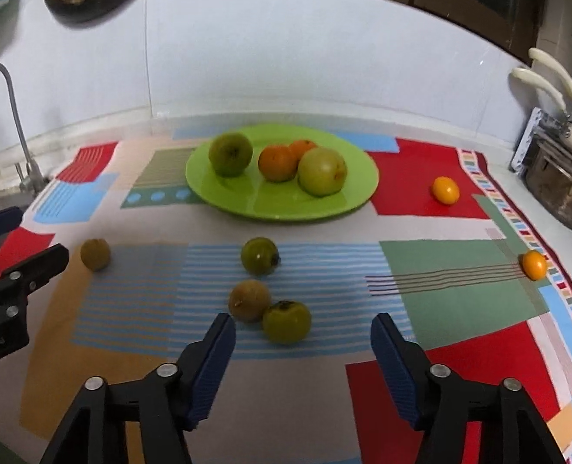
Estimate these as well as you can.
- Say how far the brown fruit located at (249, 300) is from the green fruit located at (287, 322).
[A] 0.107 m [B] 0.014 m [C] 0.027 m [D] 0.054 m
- C
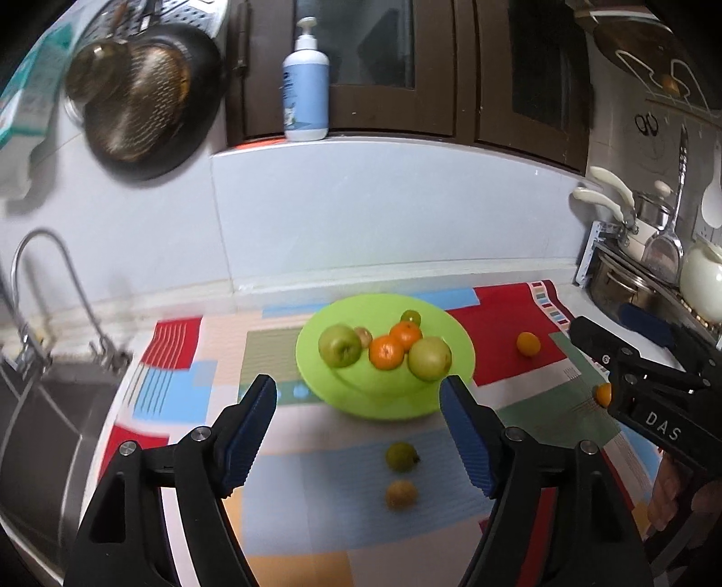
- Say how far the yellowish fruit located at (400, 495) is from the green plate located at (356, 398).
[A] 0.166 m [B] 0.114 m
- B
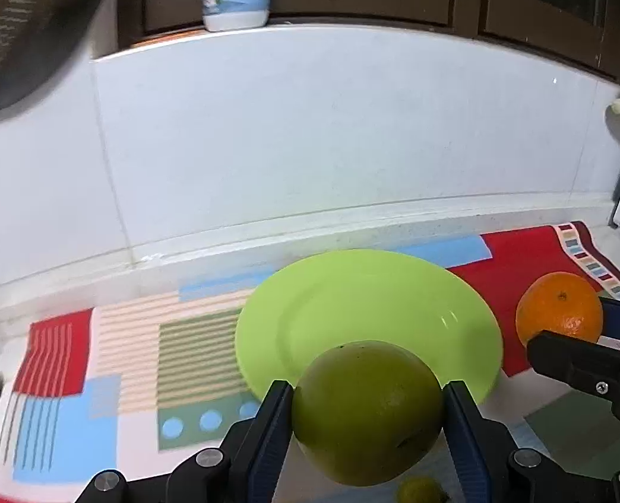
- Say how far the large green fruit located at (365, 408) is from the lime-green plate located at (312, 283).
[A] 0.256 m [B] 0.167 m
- A
